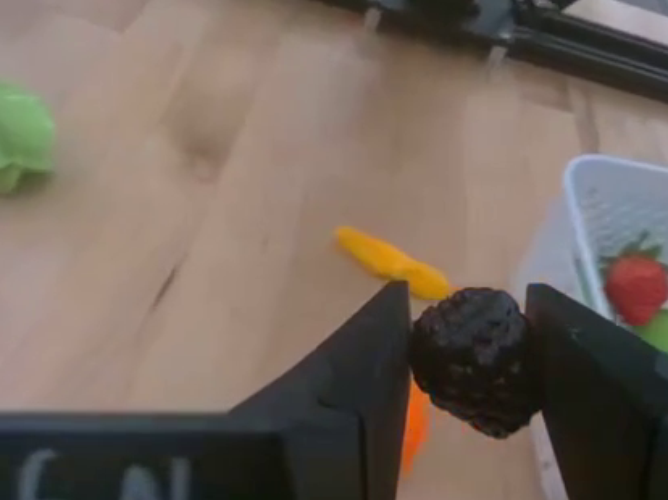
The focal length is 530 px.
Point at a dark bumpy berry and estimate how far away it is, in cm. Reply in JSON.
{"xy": [476, 360], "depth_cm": 9.1}
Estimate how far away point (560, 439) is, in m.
0.086
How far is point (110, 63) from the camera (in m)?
0.318
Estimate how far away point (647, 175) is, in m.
0.253
